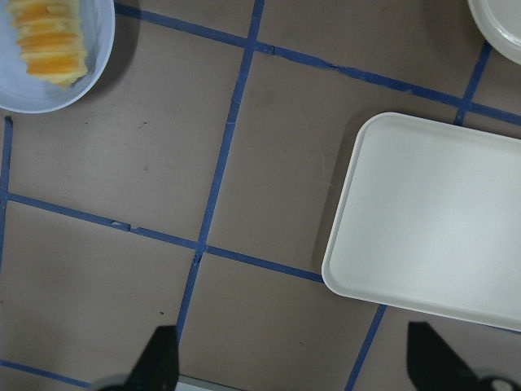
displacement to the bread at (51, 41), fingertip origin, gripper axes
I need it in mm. The fingertips need to go 215 millimetres to the left, 183 millimetres up and 224 millimetres forward.
